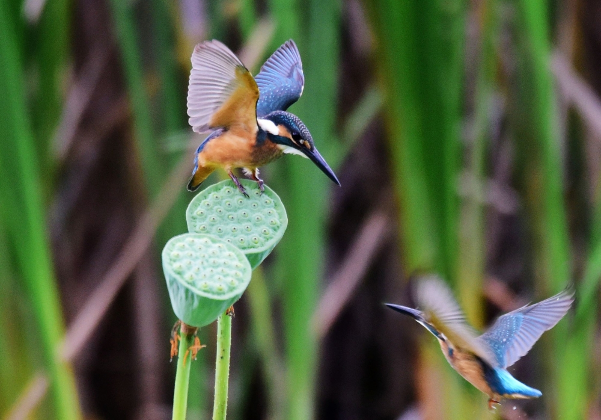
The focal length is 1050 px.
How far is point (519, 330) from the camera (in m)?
1.065
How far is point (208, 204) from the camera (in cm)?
80.5
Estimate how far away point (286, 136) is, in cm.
92.5
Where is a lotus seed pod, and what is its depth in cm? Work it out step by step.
Pixel: (240, 218)
Edge pixels: (190, 202), (283, 231)
Size in pixels = √((283 − 190)² + (231 − 202)²) = 97 px
Actual size ≈ 7.4 cm
Depth = focal length × actual size / size in pixels = 1050 × 7.4 / 97 = 80.1 cm
